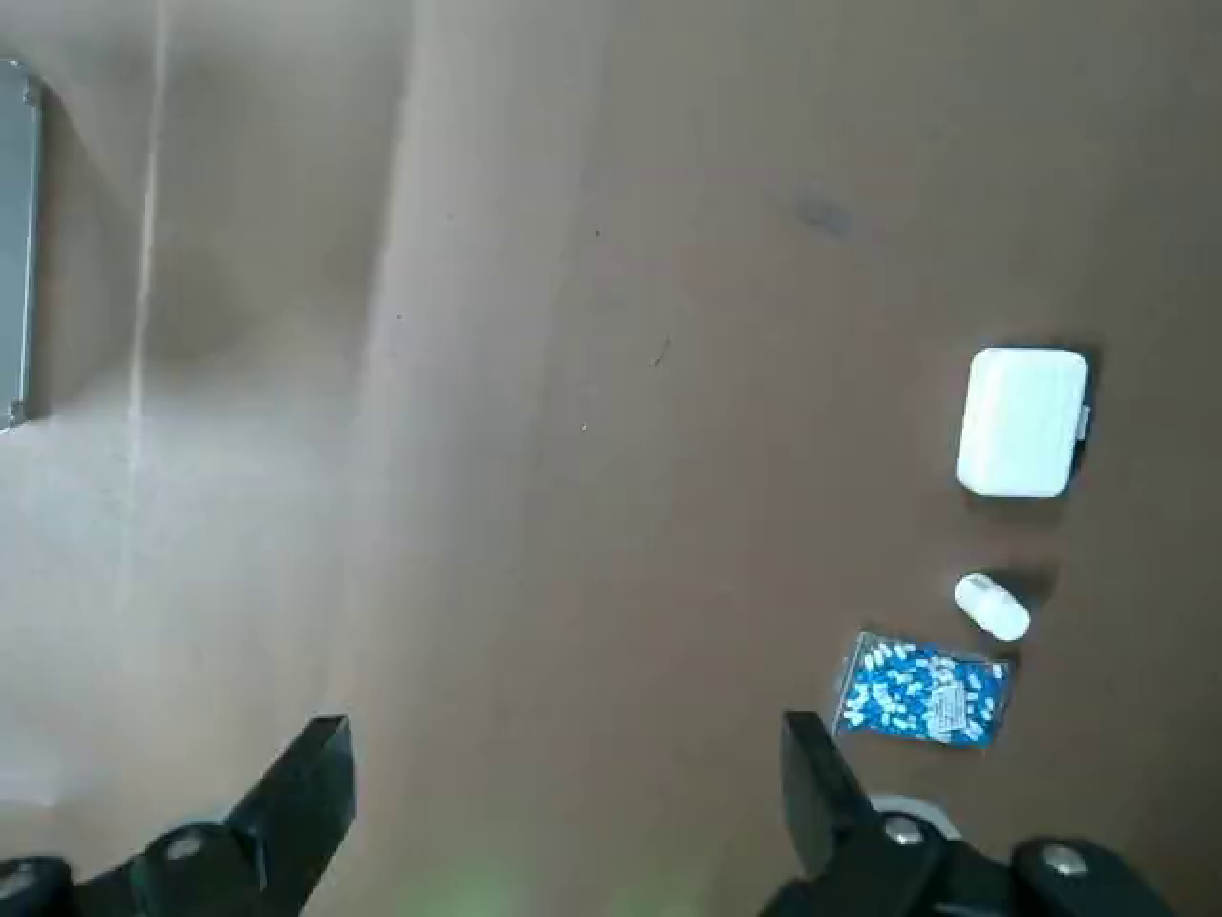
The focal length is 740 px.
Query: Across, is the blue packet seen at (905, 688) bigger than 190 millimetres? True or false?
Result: False.
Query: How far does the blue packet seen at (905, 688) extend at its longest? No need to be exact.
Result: 139 millimetres.
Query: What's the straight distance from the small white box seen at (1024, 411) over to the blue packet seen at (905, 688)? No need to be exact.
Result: 242 millimetres.
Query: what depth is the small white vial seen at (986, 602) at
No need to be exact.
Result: 561 millimetres.
